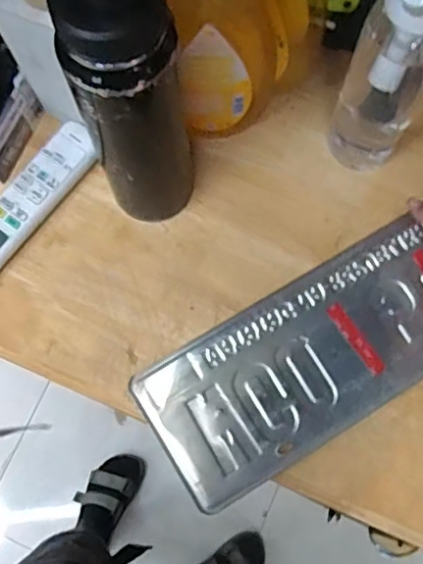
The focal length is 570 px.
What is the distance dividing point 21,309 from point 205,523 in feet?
2.934

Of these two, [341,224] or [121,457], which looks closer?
[341,224]

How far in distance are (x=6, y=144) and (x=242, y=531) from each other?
1017 mm

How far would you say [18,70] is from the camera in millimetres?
542

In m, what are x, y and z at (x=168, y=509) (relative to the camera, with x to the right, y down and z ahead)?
(-0.098, 0.519, 1.249)

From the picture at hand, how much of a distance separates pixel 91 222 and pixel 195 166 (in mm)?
117

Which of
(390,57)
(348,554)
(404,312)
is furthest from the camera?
(348,554)

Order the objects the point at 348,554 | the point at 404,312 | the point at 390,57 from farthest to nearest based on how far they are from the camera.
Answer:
the point at 348,554, the point at 404,312, the point at 390,57

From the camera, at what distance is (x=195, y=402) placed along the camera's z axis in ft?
1.613

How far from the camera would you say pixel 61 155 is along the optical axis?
0.565m

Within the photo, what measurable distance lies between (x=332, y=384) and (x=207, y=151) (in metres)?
0.260

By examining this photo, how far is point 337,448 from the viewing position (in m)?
0.496

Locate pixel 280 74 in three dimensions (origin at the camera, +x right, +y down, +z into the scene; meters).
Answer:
(0.064, -0.191, 0.547)

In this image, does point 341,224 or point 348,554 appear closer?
point 341,224

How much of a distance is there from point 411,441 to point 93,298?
0.321 metres

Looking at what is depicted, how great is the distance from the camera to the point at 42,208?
1.825ft

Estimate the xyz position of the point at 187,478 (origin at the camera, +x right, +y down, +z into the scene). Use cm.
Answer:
(-2.0, 16.8, 47.3)

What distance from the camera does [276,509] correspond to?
126.8cm

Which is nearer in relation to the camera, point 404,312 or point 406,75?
point 406,75

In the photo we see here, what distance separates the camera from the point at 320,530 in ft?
4.104

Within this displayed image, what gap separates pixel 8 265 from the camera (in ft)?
1.815

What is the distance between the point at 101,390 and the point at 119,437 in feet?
2.703

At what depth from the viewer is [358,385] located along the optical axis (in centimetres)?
50.4
